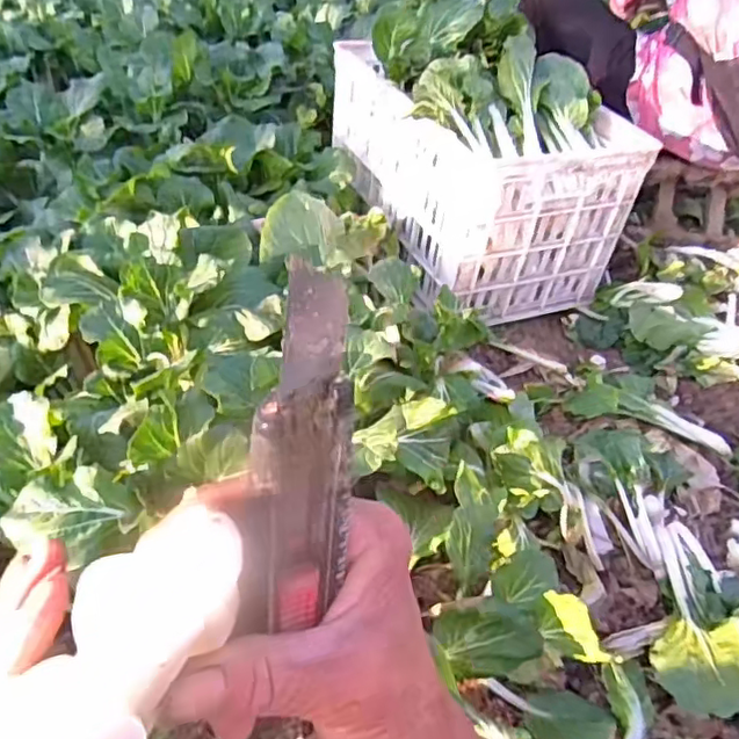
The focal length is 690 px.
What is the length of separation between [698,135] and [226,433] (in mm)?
949

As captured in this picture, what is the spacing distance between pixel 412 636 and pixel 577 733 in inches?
22.48

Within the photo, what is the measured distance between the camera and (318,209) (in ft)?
3.156

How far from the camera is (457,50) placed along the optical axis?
1.147m

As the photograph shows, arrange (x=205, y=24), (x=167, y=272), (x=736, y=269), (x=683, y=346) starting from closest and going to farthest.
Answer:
(x=167, y=272), (x=683, y=346), (x=736, y=269), (x=205, y=24)

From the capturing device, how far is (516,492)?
79.5 centimetres

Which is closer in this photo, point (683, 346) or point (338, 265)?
point (338, 265)

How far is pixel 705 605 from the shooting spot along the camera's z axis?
75.9cm

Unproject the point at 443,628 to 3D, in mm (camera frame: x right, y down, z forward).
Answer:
(75, 260, 697)

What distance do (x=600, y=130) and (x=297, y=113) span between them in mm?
702

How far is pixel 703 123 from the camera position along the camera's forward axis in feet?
3.753

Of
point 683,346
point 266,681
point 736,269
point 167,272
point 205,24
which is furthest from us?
point 205,24

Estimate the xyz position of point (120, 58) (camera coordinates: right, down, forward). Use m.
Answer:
(-0.594, -0.741, 1.642)

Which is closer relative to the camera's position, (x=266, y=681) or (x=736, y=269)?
(x=266, y=681)

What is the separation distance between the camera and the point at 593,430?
0.991m

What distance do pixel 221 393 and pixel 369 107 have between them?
69.7 centimetres

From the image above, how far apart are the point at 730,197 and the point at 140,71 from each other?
1.273 metres

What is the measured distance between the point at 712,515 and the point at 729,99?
659 millimetres

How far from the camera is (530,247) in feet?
3.567

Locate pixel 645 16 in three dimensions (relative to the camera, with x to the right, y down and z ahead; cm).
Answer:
(65.5, -83.5, 162.1)

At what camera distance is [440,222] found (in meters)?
1.060

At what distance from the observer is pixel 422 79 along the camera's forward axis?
3.472 ft
